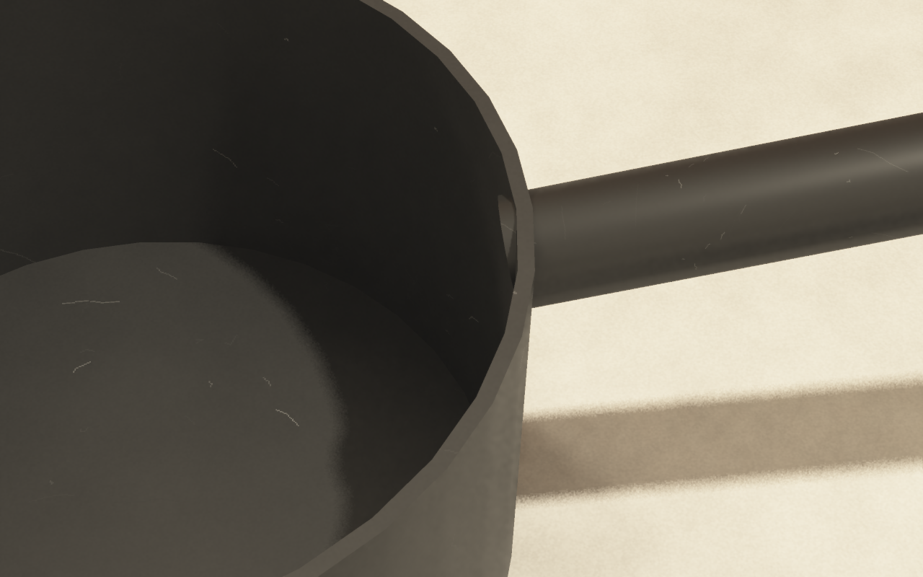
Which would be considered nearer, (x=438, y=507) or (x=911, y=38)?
(x=438, y=507)

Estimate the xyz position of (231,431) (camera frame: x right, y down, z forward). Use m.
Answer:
(-0.051, 0.032, 0.406)

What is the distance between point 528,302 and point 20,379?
154 mm

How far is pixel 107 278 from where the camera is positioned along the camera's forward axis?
435 millimetres

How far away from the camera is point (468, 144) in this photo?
13.96 inches

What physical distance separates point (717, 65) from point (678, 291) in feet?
0.263

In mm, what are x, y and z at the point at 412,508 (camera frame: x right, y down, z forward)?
(-8, 35, 287)

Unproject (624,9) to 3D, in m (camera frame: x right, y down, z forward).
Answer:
(0.045, -0.077, 0.502)

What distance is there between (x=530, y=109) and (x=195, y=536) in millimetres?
153

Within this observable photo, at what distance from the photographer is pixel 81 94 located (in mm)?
404

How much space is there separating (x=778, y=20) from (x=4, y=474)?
0.791 feet

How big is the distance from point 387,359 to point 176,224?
0.208 ft

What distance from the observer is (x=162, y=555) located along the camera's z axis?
0.386 m

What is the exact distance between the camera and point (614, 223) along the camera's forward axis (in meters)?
0.323

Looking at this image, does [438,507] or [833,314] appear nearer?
[438,507]

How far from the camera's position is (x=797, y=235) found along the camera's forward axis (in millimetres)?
322

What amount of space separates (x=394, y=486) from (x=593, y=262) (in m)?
0.095

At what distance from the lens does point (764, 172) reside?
1.054ft

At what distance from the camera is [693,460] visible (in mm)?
406

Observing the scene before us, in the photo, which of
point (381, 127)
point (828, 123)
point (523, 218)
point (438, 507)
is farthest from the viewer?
point (828, 123)

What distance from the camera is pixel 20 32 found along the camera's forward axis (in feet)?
1.274

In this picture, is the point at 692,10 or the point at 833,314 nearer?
the point at 833,314

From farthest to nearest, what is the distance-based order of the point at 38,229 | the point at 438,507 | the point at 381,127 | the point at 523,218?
the point at 38,229
the point at 381,127
the point at 523,218
the point at 438,507
